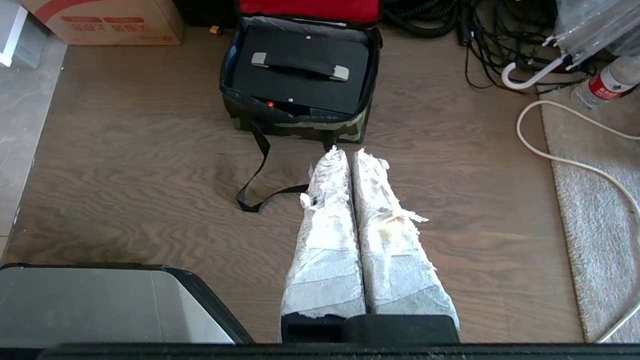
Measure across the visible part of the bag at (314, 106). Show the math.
Physical size ~ 28.6 cm
Endpoints: (225, 106), (370, 106)
Apparent size = 370 - 225 = 145 px
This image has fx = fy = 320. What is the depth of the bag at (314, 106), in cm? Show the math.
Depth = focal length * physical size / apparent size = 320 * 28.6 / 145 = 63.1 cm
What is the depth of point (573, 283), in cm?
65.9
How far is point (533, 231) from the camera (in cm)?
68.5
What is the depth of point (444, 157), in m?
0.731
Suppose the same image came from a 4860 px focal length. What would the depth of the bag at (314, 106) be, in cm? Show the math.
Depth = focal length * physical size / apparent size = 4860 * 28.6 / 145 = 958.6 cm
